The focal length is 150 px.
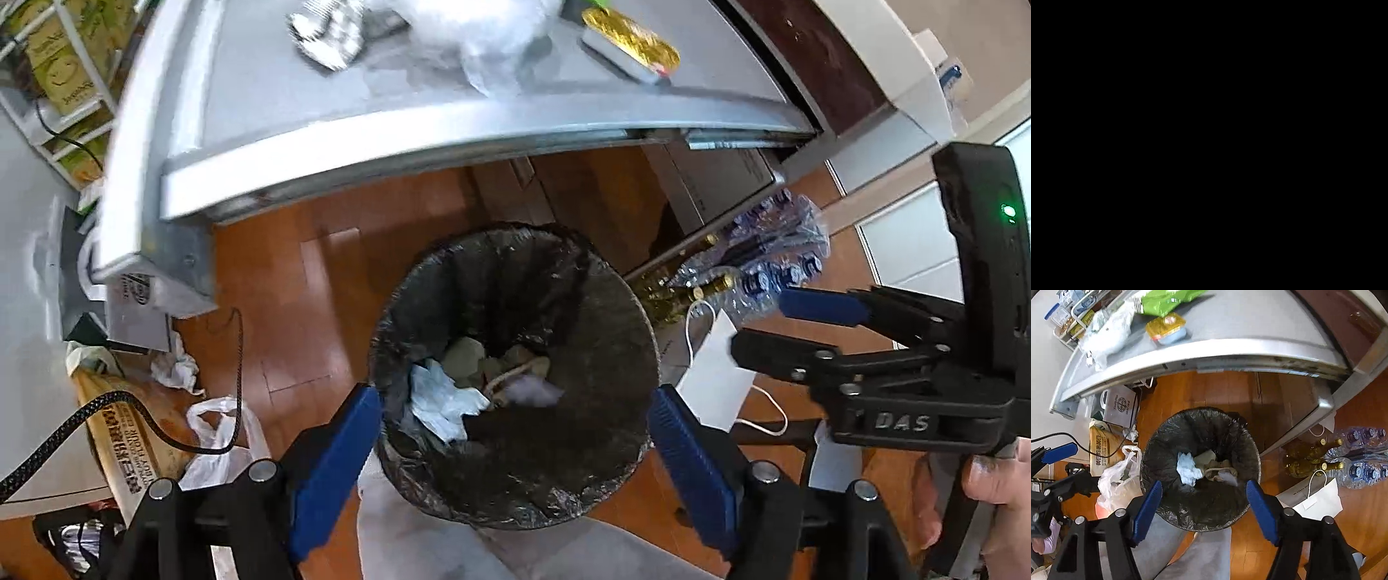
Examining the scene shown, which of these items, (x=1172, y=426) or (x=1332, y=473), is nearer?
(x=1172, y=426)

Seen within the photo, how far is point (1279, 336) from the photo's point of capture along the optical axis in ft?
0.340

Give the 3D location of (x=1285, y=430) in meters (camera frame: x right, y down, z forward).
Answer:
(0.140, -0.010, 0.253)

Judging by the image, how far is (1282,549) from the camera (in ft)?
0.143

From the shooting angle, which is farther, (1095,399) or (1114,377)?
(1095,399)

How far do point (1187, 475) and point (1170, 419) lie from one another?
0.665ft

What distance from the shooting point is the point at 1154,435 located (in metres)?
0.352

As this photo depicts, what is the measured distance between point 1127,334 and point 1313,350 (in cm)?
18.9

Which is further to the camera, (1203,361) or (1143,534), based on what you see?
(1203,361)

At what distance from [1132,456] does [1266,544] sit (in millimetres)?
872

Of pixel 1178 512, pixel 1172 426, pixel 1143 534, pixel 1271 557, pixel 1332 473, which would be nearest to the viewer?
pixel 1143 534

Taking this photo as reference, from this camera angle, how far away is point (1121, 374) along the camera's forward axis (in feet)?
0.391

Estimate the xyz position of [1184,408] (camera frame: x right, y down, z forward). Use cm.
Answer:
(-15.0, -16.3, 90.8)

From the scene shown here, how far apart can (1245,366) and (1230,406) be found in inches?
29.51

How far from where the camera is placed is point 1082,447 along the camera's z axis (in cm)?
54.6

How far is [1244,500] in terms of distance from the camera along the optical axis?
0.997 feet

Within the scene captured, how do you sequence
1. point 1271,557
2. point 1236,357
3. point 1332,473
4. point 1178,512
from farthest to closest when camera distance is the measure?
point 1271,557 → point 1332,473 → point 1178,512 → point 1236,357

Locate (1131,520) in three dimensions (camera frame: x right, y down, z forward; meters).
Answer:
(-0.041, 0.044, 0.062)

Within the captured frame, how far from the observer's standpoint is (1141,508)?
0.072 m

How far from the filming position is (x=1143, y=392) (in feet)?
3.243

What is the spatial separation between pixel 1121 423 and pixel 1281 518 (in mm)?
917

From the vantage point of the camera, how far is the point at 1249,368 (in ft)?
0.375

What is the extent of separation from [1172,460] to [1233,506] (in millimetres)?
224
